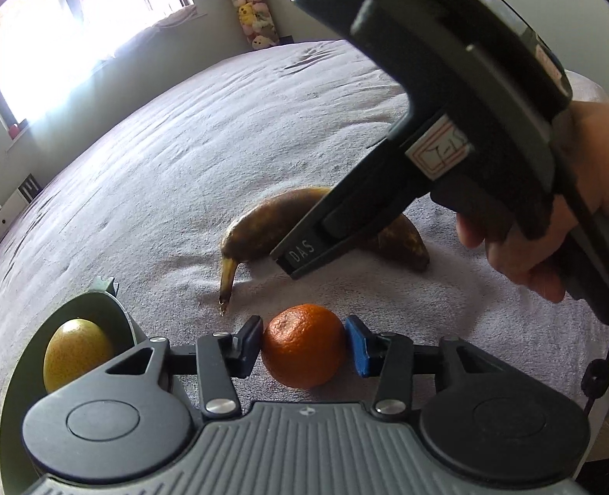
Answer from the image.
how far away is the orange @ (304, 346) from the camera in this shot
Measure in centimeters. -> 12.3 cm
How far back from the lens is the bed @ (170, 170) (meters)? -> 0.410 m
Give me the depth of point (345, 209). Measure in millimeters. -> 91 mm
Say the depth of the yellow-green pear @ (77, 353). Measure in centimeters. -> 11.7 cm
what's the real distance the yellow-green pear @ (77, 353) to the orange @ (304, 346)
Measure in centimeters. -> 13.0 cm
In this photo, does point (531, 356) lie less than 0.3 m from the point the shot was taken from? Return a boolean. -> true
